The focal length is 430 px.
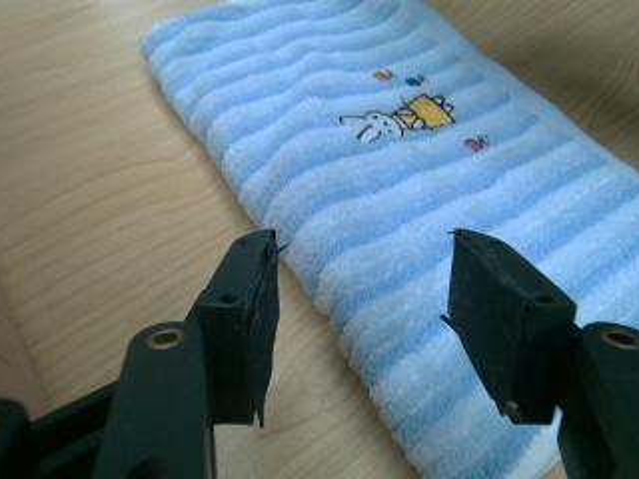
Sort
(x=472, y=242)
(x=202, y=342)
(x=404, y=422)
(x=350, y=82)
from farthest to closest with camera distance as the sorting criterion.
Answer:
(x=350, y=82) → (x=404, y=422) → (x=472, y=242) → (x=202, y=342)

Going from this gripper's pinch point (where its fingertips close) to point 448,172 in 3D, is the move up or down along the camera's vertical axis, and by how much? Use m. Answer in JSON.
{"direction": "up", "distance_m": 0.034}

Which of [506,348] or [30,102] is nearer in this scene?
[506,348]

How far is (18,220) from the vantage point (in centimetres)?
17.5

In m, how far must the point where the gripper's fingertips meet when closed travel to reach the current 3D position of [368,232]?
0.042

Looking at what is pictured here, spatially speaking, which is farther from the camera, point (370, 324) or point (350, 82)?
point (350, 82)

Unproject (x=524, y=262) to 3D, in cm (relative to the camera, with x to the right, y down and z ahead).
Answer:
(3.9, 0.4, 8.3)

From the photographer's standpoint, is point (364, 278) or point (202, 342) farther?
point (364, 278)

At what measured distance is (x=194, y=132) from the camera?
198 millimetres

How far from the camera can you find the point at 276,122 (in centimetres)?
18.3

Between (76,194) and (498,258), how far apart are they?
172 mm

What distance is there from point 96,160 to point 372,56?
0.146 meters

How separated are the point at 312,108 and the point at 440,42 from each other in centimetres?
9.5

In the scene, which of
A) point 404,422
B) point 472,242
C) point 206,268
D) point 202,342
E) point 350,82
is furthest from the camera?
point 350,82

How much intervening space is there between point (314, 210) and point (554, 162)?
10.9 centimetres

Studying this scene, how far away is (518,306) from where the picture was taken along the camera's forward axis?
0.072 meters

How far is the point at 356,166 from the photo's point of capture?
16.9 cm

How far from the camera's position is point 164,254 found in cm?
16.7

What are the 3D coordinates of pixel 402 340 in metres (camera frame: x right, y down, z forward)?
(0.026, 0.031, 0.134)

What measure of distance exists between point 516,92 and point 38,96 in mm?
242

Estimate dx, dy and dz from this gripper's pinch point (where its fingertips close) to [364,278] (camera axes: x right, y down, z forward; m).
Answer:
(0.005, 0.006, 0.031)

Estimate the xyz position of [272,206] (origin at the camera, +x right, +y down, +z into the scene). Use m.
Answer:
(-0.018, -0.012, 0.161)

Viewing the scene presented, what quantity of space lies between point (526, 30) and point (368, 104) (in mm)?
149

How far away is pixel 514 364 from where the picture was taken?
7.4 cm

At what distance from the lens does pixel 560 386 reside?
0.072 meters

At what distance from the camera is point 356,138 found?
0.589 ft

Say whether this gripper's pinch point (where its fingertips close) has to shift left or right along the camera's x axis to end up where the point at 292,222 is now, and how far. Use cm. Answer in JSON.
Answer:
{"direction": "left", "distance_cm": 2.0}
